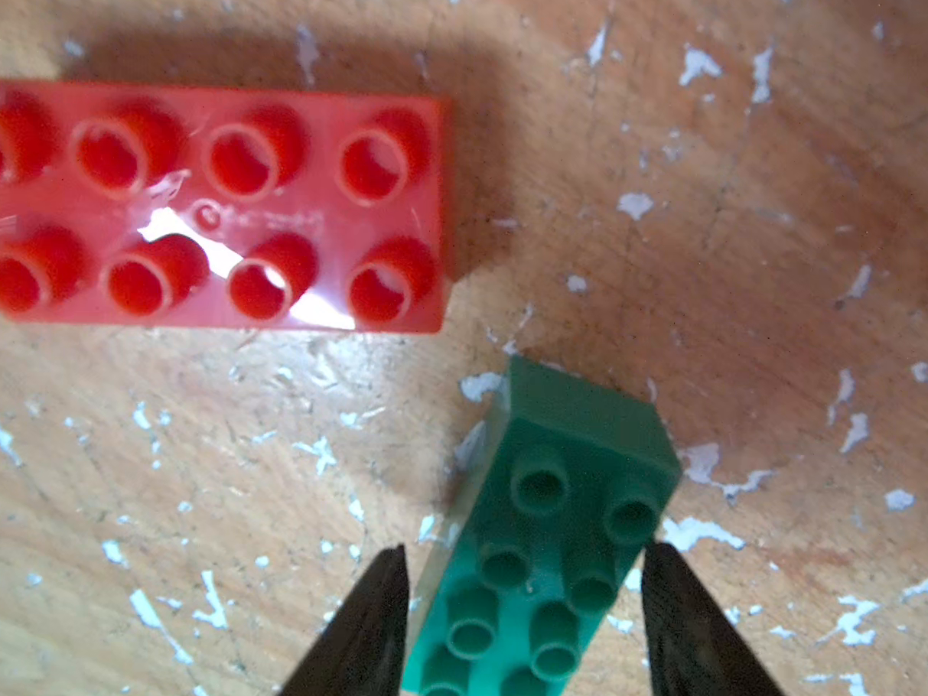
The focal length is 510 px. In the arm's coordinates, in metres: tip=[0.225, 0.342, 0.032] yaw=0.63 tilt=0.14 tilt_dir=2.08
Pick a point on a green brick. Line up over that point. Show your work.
Green brick: at (574, 473)
Spot straight below the gripper: (529, 574)
Offset right in the image ≈ 0.007 m
Offset up in the image ≈ 0.025 m
Image right, in the arm's axes = (cos(yaw), sin(yaw)) = (cos(0.63), sin(0.63)) = (0.808, 0.589)
Image up, in the arm's axes = (-sin(yaw), cos(yaw)) = (-0.589, 0.808)
Move = offset right × image right + offset up × image up = 0.007 × (0.808, 0.589) + 0.025 × (-0.589, 0.808) = (-0.009, 0.024) m
New position = tip + move = (0.225, 0.342) + (-0.009, 0.024) = (0.216, 0.366) m
Length of the move = √((-0.009)² + 0.024²) = 0.026 m
Already lined up (within 0.02 m)? 0.026 ≥ 0.02, so no
